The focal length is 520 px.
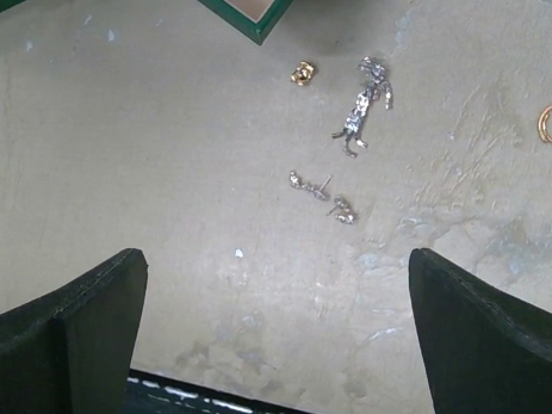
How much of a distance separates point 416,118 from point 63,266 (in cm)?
27.0

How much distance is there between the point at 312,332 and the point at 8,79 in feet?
0.921

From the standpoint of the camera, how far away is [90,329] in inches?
4.20

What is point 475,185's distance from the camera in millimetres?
271

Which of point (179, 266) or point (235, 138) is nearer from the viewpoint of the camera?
point (235, 138)

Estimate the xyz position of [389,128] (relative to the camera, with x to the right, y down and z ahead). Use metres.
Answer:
(0.062, -0.043, 0.283)

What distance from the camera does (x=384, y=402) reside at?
1.005 ft

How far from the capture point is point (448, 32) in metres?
0.265

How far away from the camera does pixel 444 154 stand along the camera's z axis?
0.900 feet

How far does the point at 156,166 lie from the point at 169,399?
0.530ft

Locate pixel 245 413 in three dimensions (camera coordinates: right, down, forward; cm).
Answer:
(-2.0, 13.6, 34.0)

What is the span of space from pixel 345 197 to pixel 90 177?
18.2cm

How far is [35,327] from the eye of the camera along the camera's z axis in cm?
8.8

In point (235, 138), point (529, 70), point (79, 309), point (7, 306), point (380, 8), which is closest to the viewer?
point (79, 309)

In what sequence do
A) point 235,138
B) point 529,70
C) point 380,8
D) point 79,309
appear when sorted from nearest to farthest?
point 79,309
point 529,70
point 380,8
point 235,138

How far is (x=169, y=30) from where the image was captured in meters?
0.323

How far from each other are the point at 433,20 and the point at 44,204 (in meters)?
0.291

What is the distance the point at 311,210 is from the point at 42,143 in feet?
0.676

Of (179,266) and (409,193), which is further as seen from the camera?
(179,266)

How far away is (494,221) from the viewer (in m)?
0.270

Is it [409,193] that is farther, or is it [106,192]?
[106,192]

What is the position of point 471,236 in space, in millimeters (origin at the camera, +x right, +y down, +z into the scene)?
(104, 16, 275)

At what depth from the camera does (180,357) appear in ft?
1.166
